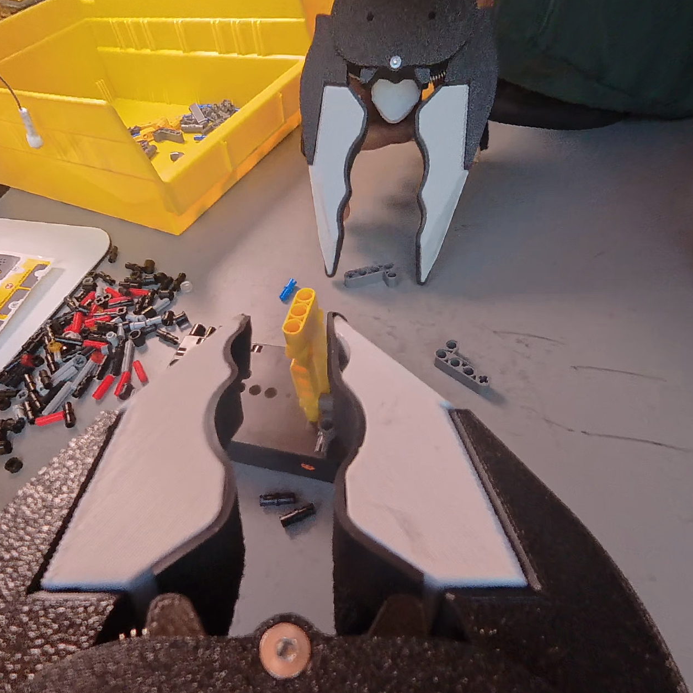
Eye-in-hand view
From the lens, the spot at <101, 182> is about 0.320 meters away.
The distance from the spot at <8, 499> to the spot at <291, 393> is 0.155 meters.
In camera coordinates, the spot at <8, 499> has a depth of 0.202 meters.
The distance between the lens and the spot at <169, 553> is 0.062 meters.
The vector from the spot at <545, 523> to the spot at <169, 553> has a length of 0.060 meters.
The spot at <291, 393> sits 0.205 meters from the camera.
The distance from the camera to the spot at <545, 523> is 0.075 meters.
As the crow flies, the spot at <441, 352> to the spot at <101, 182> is 0.277 meters.
